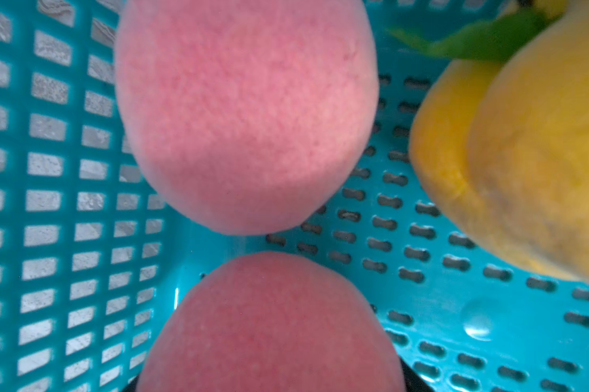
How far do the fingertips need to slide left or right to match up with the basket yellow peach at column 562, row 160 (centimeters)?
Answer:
right: 5
